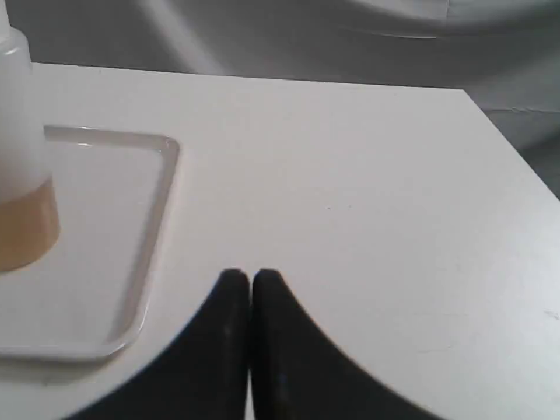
Input: How far from the camera would you say the spot at pixel 378,248 is?
Output: 16.8 inches
Input: How much distance separates the camera from the tray seen at 151,193?
Output: 17.3 inches
Input: The spot at pixel 200,187 is how far from the camera?
Output: 18.0 inches
Input: Compute the depth of the spot at pixel 48,247 in camera coordinates.
Output: 14.3 inches
Input: At what distance from the camera does the spot at pixel 27,68 appear?
Output: 12.2 inches
